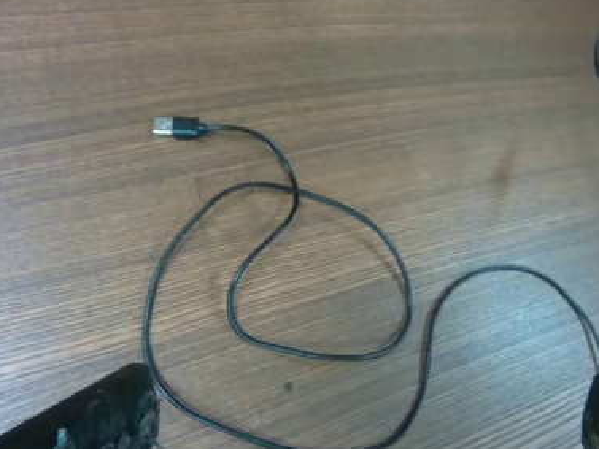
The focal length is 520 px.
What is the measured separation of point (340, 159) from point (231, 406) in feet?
0.63

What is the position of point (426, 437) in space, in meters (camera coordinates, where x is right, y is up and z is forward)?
(0.089, -0.148, 0.352)

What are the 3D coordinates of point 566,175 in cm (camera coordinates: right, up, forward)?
(25.3, 4.7, 45.7)

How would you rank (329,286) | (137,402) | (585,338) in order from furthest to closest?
(585,338)
(329,286)
(137,402)

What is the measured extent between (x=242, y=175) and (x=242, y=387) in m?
0.14

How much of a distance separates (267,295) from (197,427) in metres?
0.09

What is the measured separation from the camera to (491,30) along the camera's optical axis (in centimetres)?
48.8

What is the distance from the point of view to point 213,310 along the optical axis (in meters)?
0.34

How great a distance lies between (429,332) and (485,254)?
86 mm

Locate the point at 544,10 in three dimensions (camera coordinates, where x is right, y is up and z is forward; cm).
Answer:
(26.5, 23.4, 52.0)

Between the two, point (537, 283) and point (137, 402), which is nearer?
point (137, 402)

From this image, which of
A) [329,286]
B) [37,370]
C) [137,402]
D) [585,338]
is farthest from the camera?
[585,338]

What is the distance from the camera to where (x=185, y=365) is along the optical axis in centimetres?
33.0

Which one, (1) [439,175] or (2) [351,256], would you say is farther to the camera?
(1) [439,175]

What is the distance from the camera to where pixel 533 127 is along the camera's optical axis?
1.523 feet

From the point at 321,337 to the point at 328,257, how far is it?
0.06m

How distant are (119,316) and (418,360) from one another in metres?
0.20

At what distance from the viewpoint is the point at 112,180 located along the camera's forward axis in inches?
13.92

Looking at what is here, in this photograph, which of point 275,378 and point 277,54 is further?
point 277,54

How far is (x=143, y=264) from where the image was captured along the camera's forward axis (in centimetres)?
34.3

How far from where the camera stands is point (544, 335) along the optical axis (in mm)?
399

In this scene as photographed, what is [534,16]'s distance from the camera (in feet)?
1.68

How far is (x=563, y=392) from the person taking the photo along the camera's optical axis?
0.39m
